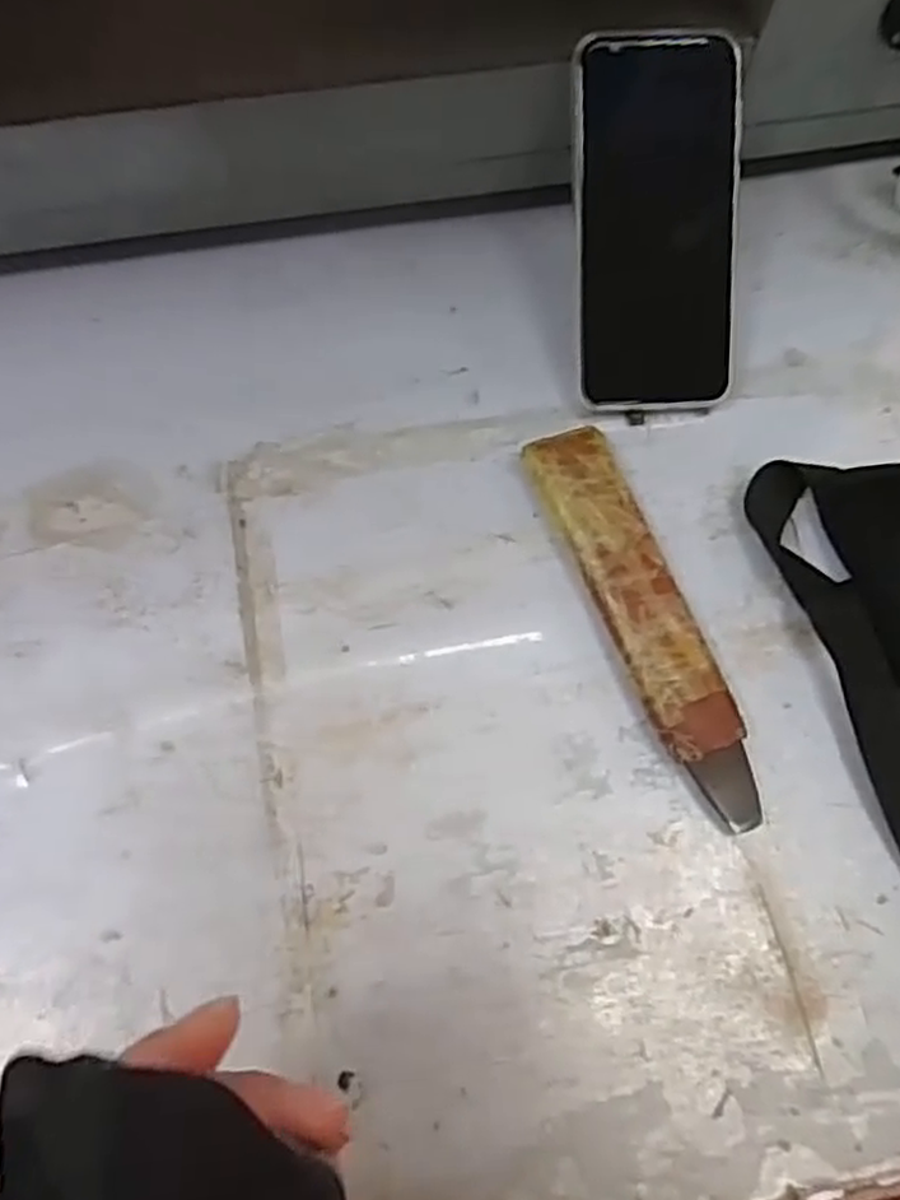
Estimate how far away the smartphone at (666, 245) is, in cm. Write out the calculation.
Edge pixels: (657, 32), (657, 411)
True span parallel to the image plane ≈ 17.7 cm
Span in the image = 411 - 32 = 379 px
Focal length ≈ 870 px
Distance = focal length × true span / span in the image = 870 × 17.7 / 379 = 40.6 cm
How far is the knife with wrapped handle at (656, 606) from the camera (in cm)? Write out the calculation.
Edge pixels: (556, 435), (752, 831)
True span parallel to the image plane ≈ 19.3 cm
Span in the image = √((752 - 556)² + (831 - 435)²) = 442 px
Distance = focal length × true span / span in the image = 870 × 19.3 / 442 = 38.0 cm
